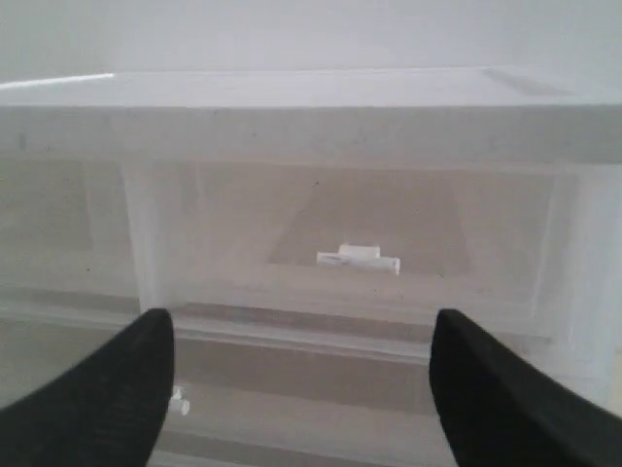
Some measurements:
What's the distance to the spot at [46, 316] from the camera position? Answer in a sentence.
The z-distance from the camera to the spot at [46, 316] is 22.7 cm.
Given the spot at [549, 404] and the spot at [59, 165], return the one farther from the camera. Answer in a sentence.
Ranking the spot at [549, 404] and the spot at [59, 165] by depth, the farther comes out as the spot at [59, 165].
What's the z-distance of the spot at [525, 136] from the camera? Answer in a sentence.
Looking through the camera, the spot at [525, 136] is about 14.9 cm away.
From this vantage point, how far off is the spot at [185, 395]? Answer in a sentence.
Looking through the camera, the spot at [185, 395] is about 22.5 cm away.
